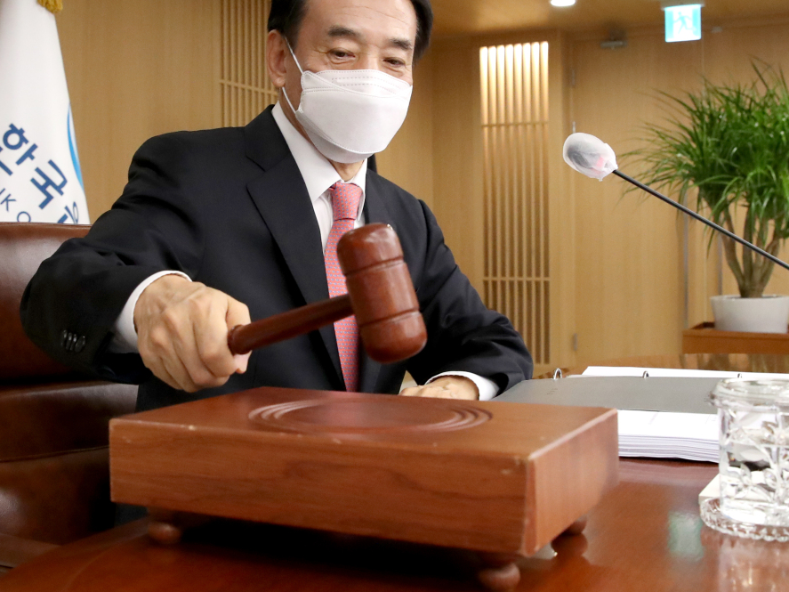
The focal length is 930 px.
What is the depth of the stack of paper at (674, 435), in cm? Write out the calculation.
Edges: (618, 433), (719, 437)
Physical size: about 11.8 cm
Apparent size = sqrt((719 - 618)^2 + (437 - 433)^2) = 101 px
Depth = focal length * physical size / apparent size = 930 * 11.8 / 101 = 108.7 cm
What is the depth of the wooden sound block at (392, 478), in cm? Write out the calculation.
Edges: (111, 452), (613, 484)
Physical size: about 34.9 cm
Apparent size = sqrt((613 - 111)^2 + (484 - 452)^2) = 503 px
Depth = focal length * physical size / apparent size = 930 * 34.9 / 503 = 64.5 cm
